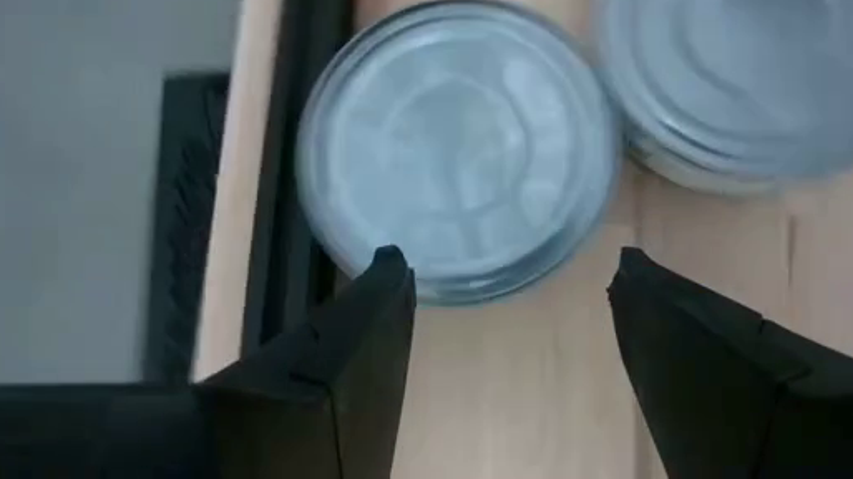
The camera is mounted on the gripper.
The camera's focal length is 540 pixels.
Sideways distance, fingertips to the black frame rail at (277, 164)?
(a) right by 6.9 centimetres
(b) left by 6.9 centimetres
(b) left by 6.9 centimetres
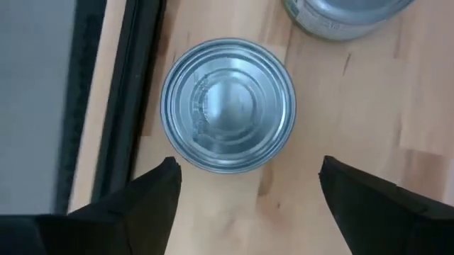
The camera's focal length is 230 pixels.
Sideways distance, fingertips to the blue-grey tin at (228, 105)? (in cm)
Left by 1.1 centimetres.
